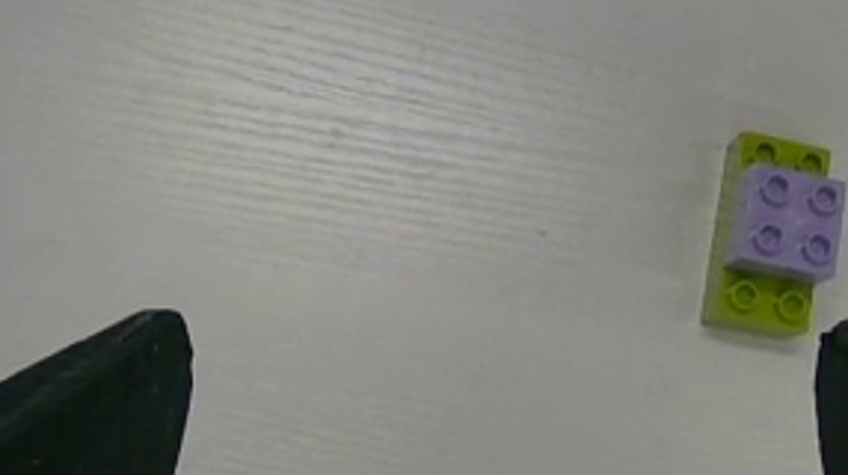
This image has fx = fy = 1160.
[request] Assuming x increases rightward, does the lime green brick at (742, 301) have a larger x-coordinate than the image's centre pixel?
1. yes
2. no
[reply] 1.
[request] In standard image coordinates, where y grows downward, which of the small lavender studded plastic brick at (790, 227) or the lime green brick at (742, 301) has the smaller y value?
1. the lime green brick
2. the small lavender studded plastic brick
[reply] 2.
